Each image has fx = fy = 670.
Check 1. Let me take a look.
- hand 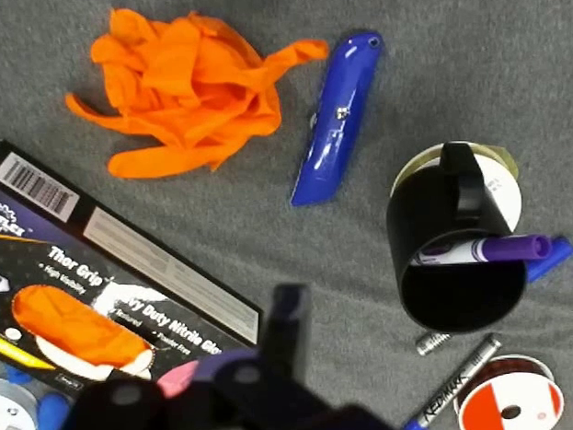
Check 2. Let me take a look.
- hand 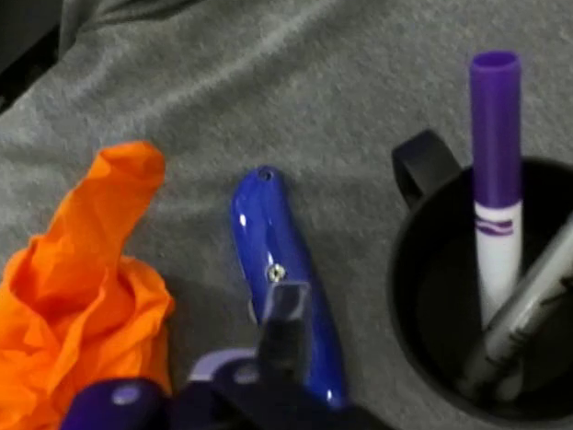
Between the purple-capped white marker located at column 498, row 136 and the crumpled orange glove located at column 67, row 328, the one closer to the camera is the purple-capped white marker.
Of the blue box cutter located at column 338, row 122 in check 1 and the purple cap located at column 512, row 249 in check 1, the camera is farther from the blue box cutter.
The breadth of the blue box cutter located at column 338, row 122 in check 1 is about 33 millimetres.
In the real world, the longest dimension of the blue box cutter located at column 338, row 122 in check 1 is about 133 millimetres.
